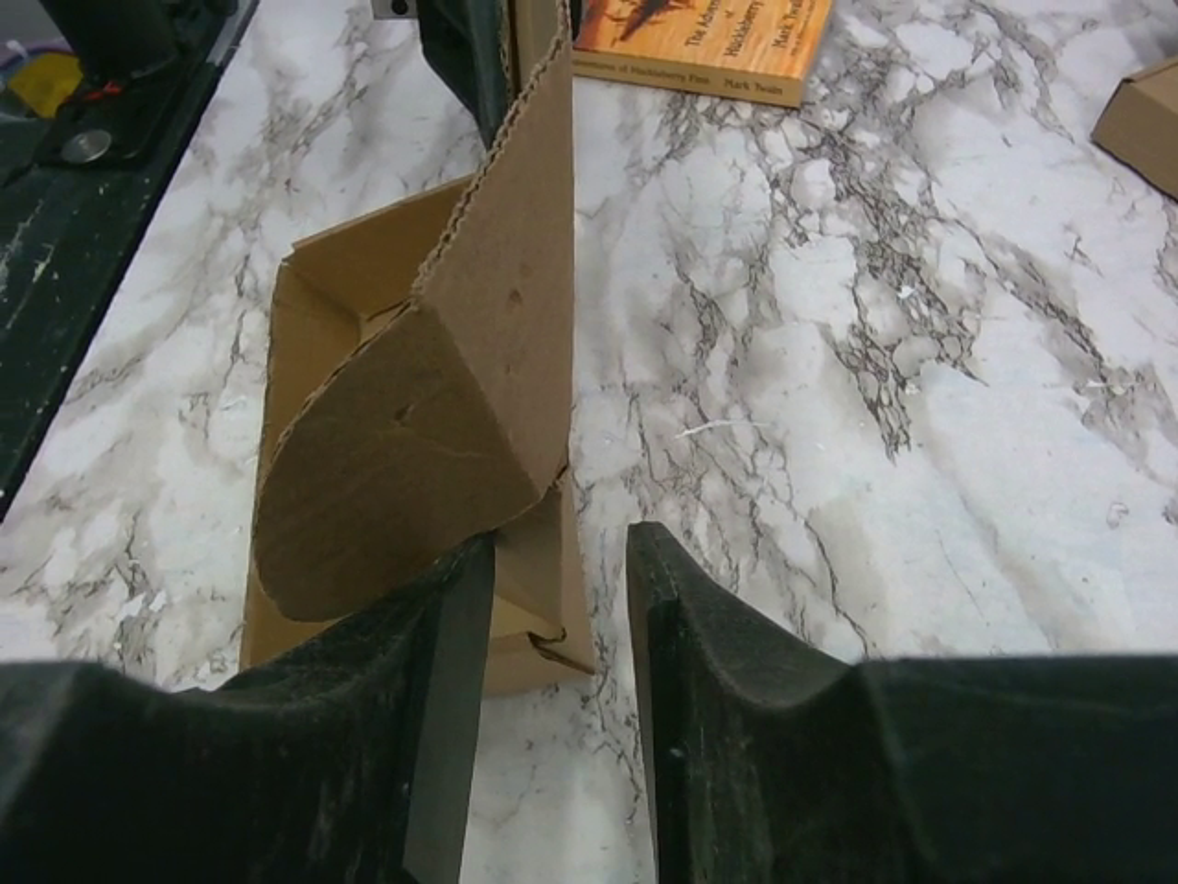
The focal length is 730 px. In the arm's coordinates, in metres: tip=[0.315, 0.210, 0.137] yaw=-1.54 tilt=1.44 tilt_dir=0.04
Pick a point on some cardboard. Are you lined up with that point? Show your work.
Cardboard: pixel (1134, 129)
Where the gripper would land if it went straight down: (590, 684)
Gap right in the image ≈ 0.275 m
Gap up in the image ≈ 0.256 m
Image right, in the arm's axes = (cos(yaw), sin(yaw)) = (cos(-1.54), sin(-1.54)) = (0.031, -1.000)
Image up, in the arm's axes = (-sin(yaw), cos(yaw)) = (1.000, 0.031)
Move = gap right · image right + gap up · image up = 0.275 · (0.031, -1.000) + 0.256 · (1.000, 0.031) = (0.265, -0.267) m
Goal = tip + move = (0.315, 0.210) + (0.265, -0.267) = (0.580, -0.057) m
Length of the move = √(0.265² + (-0.267)²) = 0.376 m
Lined up (within 0.02 m)? 0.376 ≥ 0.02, so no
